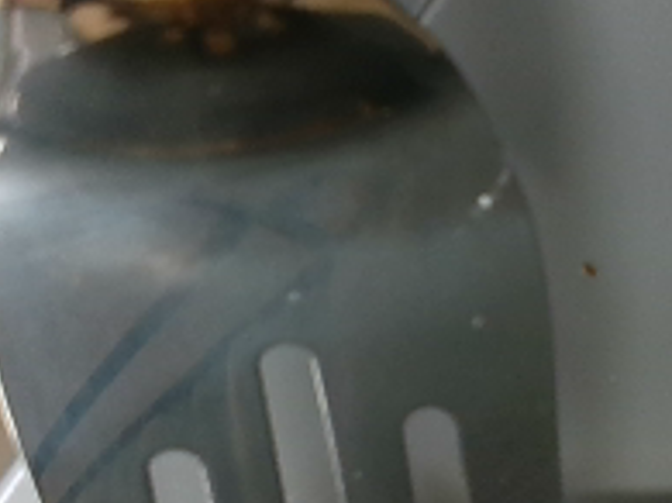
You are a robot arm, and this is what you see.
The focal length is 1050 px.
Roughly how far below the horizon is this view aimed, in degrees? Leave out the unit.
69
